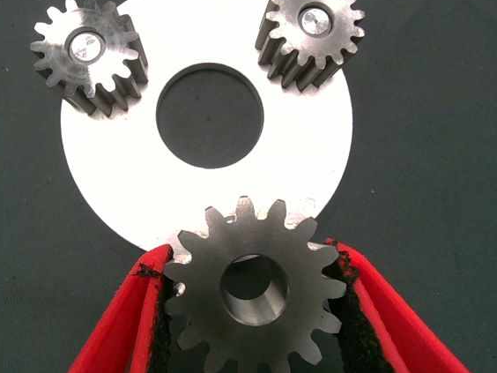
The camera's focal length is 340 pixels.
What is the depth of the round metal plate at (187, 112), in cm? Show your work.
Physical span ≈ 13.3 cm
Edge pixels: (62, 136), (344, 82)
Apparent span = √((344 − 62)² + (136 − 82)²) = 287 px
Depth = focal length × physical span / apparent span = 340 × 13.3 / 287 = 15.8 cm
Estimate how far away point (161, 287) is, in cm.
7.7
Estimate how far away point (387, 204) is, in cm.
16.5
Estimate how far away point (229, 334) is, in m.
0.075
